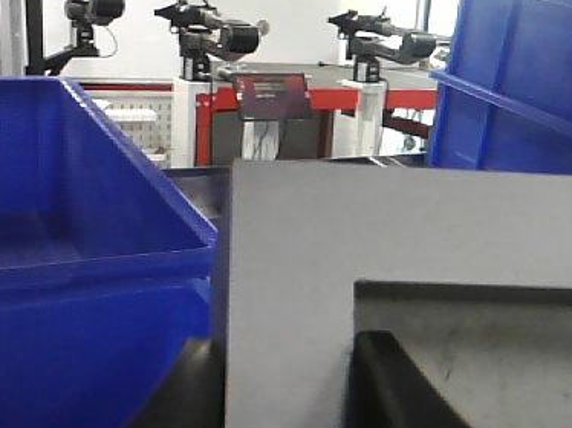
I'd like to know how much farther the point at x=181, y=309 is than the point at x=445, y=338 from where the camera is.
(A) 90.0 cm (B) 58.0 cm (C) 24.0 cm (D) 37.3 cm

(D) 37.3 cm

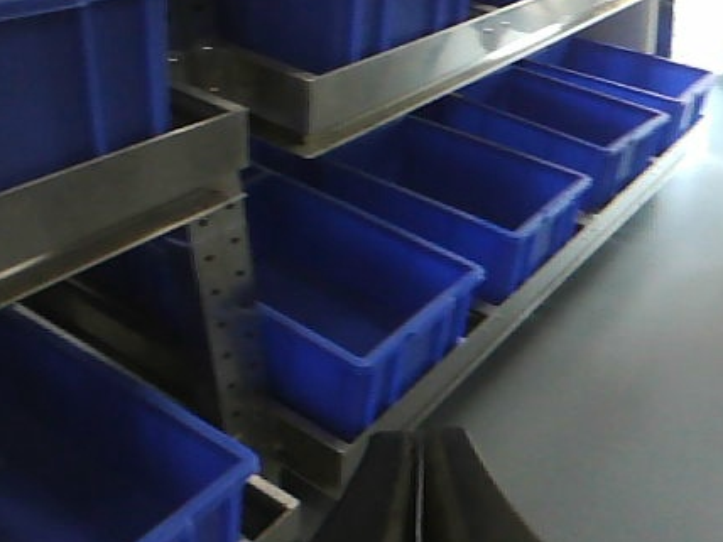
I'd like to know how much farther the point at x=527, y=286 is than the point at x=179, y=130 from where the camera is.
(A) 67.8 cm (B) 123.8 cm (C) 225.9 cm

(A) 67.8 cm

